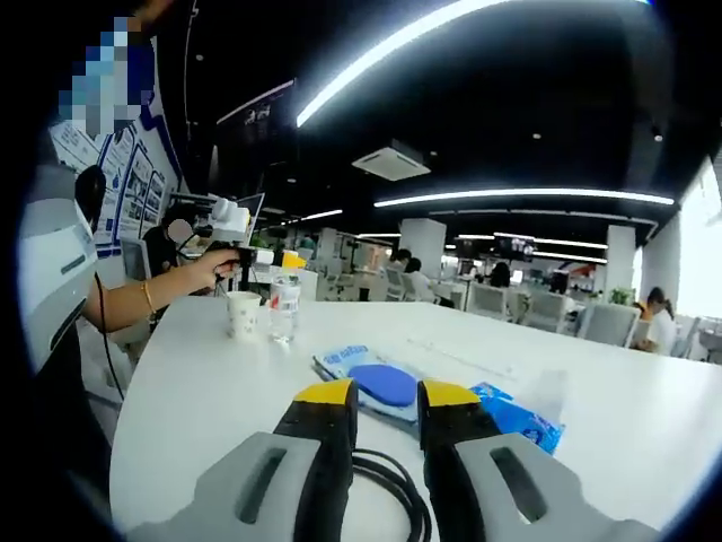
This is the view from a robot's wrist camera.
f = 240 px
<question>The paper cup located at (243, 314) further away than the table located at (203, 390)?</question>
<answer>yes</answer>
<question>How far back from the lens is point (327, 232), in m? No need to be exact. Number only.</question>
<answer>5.59</answer>
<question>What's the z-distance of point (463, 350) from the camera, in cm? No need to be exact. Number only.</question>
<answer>54</answer>
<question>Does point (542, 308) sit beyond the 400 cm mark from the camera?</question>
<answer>no</answer>
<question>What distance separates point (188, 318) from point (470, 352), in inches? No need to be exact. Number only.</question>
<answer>26</answer>
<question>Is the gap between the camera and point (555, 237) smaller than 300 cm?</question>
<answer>no</answer>
